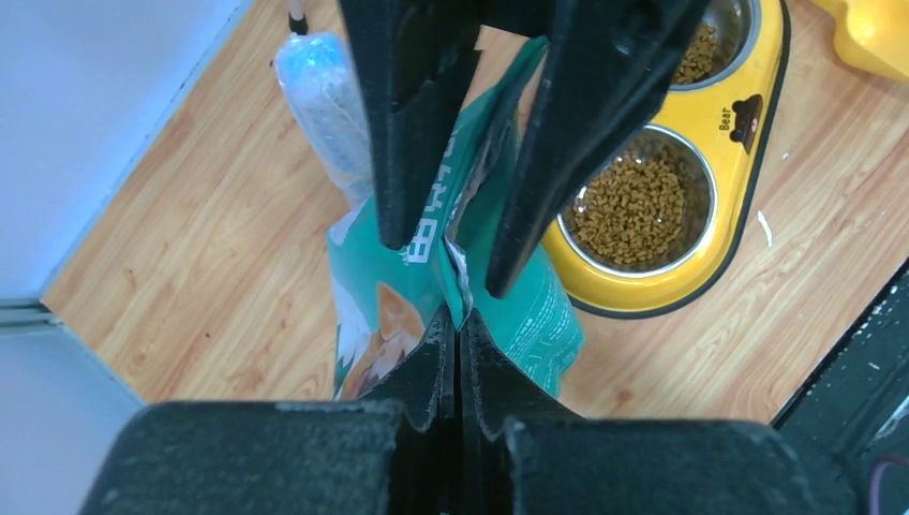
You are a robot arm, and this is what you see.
**Is the brown pet food @ [696, 67] left or right of the gripper, and by how much? In millimetres, please.**
223 millimetres right

**Work out how far the brown pet food @ [696, 67] is from the camera's viewpoint. In millimetres, please.**
438 millimetres

